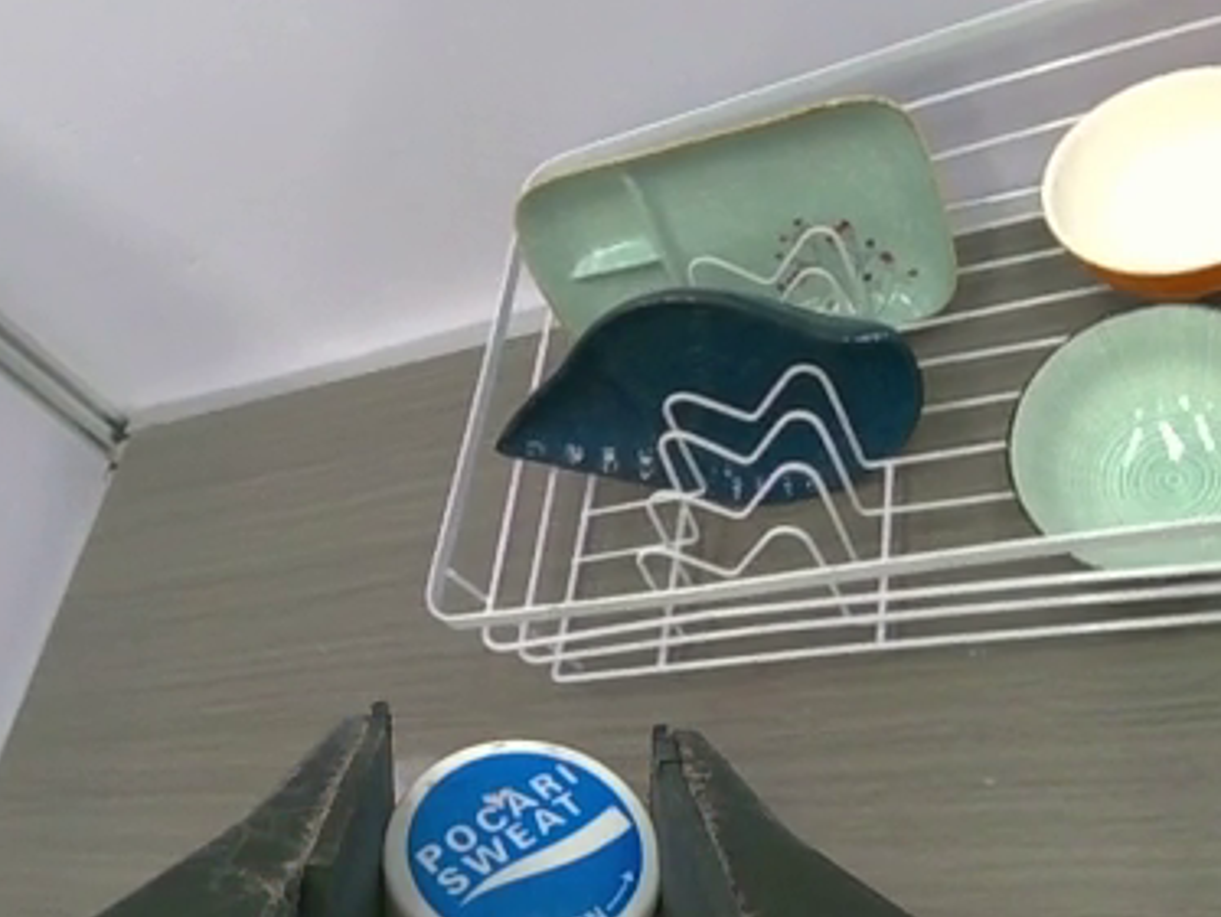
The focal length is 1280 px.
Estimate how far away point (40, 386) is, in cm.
102.6
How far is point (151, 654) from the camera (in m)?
0.873
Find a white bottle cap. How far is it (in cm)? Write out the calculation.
Pixel: (523, 850)
Edges: (390, 892), (657, 892)
Apparent size = 657 - 390 = 267 px
Real size ≈ 2.7 cm
Distance = focal length · real size / apparent size = 1280 · 2.7 / 267 = 12.9 cm
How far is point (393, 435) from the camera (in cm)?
86.1
